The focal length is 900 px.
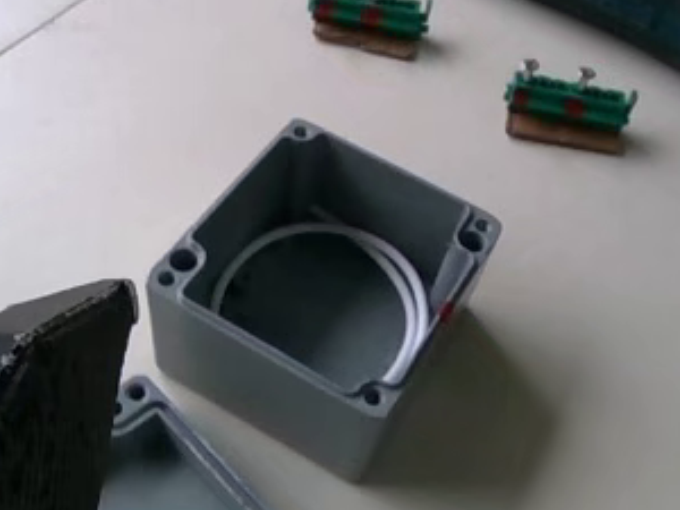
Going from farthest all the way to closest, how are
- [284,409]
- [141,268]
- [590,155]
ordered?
[590,155] → [141,268] → [284,409]

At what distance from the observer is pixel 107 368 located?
9.4 centimetres

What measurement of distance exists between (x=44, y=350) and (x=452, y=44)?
32.4 centimetres

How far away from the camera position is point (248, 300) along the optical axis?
27.6cm

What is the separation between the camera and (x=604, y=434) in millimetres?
269

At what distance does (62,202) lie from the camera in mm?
302

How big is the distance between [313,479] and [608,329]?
0.365ft

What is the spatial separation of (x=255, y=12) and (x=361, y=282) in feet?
0.483

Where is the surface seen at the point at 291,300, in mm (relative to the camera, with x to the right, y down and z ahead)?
(-15, 14, 279)

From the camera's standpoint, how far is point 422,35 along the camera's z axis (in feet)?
1.216

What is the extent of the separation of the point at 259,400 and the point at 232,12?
0.622 feet

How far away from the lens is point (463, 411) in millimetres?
270

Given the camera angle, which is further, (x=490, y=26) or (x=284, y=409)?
(x=490, y=26)

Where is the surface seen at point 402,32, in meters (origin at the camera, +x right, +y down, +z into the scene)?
(0.026, -0.092, 0.368)

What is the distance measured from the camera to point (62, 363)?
8.0 cm

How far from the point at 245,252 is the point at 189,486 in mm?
72

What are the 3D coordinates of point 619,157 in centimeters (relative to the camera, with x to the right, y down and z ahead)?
(11.0, -3.8, 34.6)

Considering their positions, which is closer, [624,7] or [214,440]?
[214,440]

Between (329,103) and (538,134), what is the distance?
0.082 m

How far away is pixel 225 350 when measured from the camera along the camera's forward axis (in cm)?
23.8

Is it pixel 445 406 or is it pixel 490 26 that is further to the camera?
pixel 490 26

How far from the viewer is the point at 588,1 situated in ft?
1.242

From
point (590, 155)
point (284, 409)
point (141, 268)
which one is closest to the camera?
point (284, 409)
